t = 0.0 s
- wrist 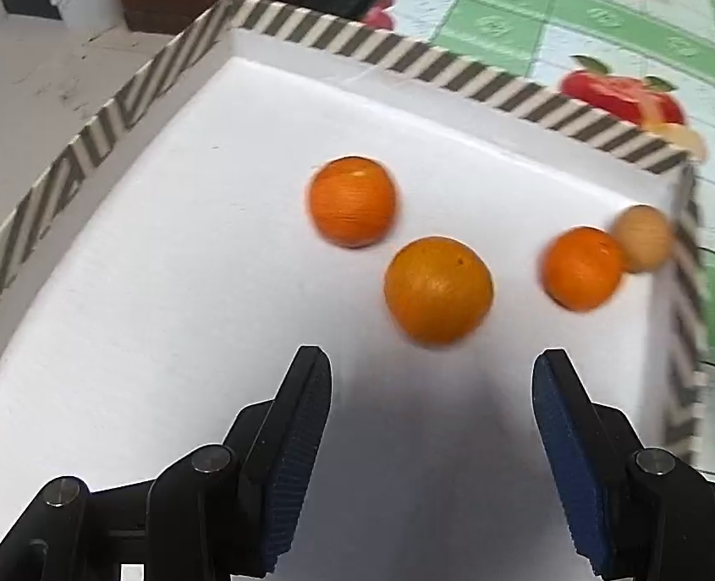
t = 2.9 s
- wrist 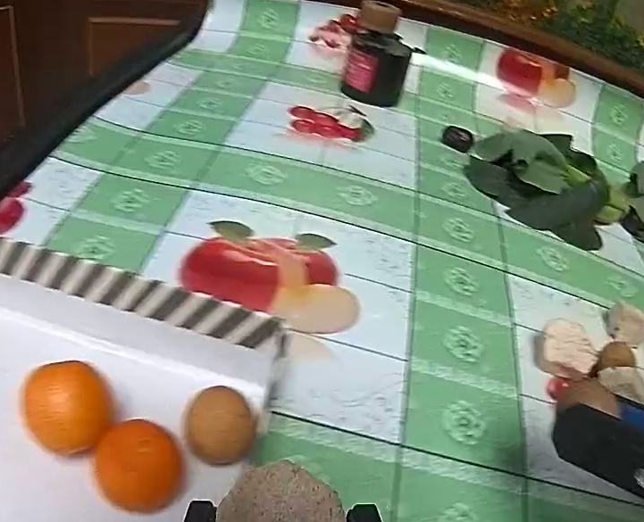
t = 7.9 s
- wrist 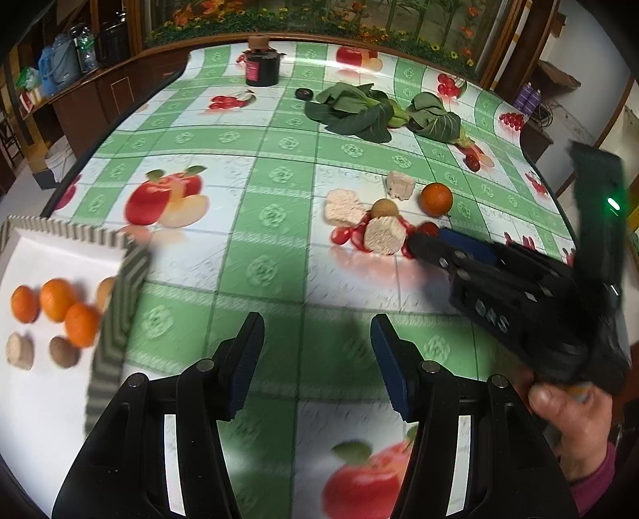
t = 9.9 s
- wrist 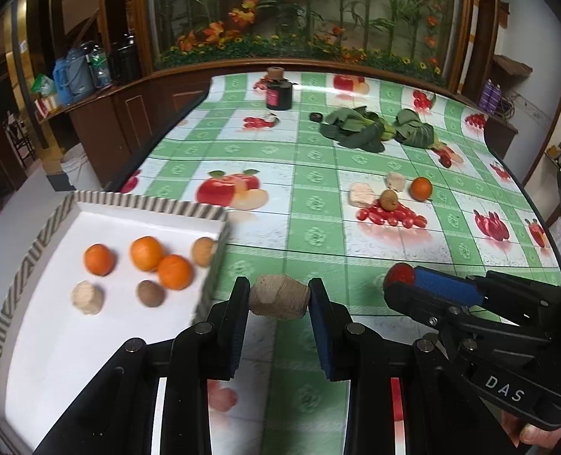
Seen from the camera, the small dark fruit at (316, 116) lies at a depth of 406 mm.
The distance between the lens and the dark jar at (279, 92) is 420 mm.
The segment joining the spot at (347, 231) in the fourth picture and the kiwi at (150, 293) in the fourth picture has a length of 199 mm.
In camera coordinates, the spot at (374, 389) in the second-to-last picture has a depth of 136 mm.
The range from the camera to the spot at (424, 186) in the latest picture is 259 mm.
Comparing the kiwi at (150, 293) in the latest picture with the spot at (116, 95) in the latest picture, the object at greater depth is the spot at (116, 95) in the latest picture.
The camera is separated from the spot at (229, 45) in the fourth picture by 946 mm.
